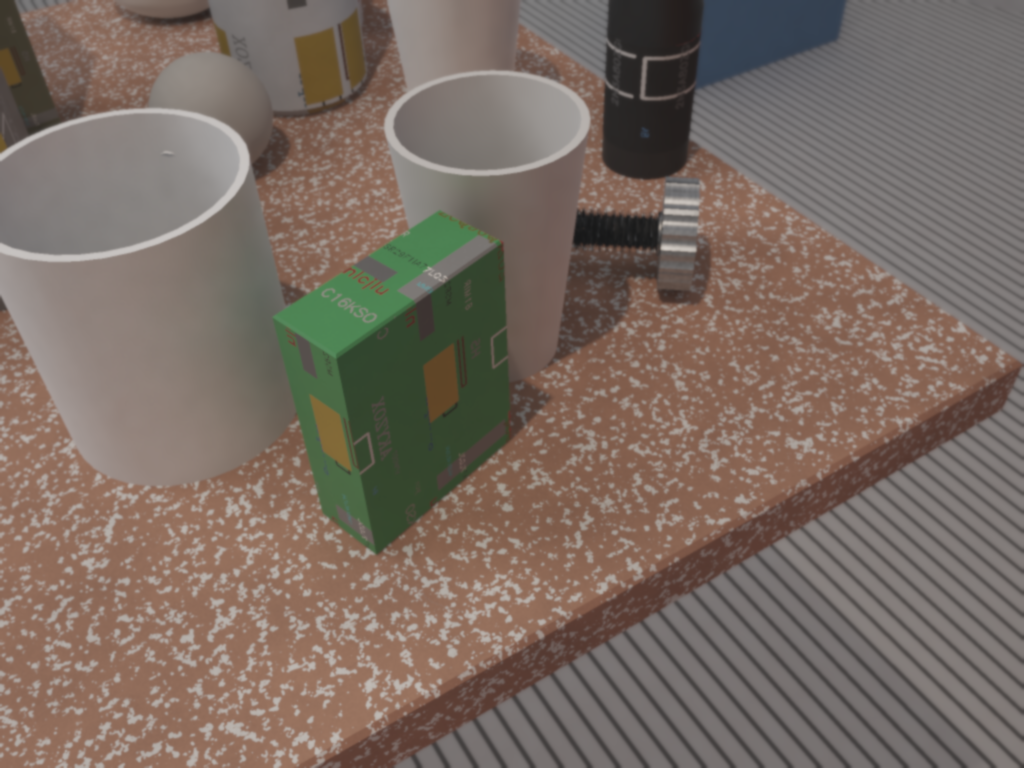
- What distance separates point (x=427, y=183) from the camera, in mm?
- approximately 325 mm
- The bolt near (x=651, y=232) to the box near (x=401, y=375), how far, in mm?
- approximately 160 mm
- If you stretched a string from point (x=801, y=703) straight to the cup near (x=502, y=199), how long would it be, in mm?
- approximately 1040 mm
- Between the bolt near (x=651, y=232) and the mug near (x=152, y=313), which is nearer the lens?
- the mug
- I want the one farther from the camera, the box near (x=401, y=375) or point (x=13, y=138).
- point (x=13, y=138)
